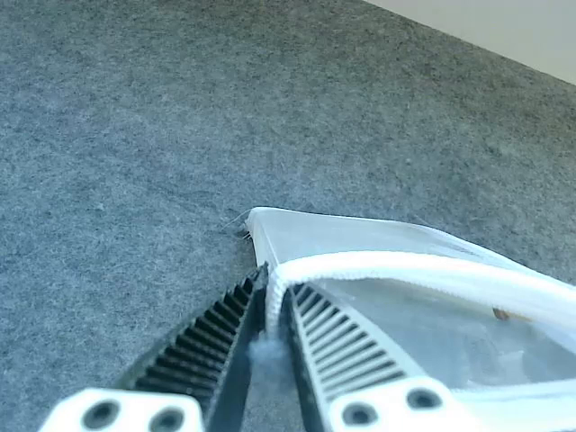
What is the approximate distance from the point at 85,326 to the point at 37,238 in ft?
0.229

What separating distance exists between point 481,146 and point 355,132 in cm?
11.4

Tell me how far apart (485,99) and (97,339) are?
381mm

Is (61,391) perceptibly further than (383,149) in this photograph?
No

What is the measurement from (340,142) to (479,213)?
12.7cm

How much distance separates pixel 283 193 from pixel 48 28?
0.252 m

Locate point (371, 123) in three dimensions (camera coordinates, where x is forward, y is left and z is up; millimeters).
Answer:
(354, -72, 79)

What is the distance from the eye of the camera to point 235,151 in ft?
1.066

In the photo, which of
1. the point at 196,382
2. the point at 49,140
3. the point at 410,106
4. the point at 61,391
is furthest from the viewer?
the point at 410,106

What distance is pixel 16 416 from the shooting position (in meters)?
0.230

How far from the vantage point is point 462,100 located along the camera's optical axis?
1.249 feet

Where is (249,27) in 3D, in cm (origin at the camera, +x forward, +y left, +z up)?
(38.3, 3.6, 17.6)

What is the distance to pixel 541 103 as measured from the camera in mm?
397

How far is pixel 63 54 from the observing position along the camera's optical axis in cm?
34.1

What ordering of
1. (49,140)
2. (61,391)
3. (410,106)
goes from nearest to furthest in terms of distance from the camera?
(61,391)
(49,140)
(410,106)

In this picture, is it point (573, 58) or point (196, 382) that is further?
point (573, 58)

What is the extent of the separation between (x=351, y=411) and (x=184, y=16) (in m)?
0.389

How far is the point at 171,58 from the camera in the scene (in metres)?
0.355

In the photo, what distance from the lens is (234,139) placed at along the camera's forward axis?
0.329 metres

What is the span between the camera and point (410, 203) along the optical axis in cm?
32.7

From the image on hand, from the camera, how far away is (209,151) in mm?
322

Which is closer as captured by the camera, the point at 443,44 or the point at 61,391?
the point at 61,391

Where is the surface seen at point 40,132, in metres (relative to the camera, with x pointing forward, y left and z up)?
(0.307, 0.187, 0.062)
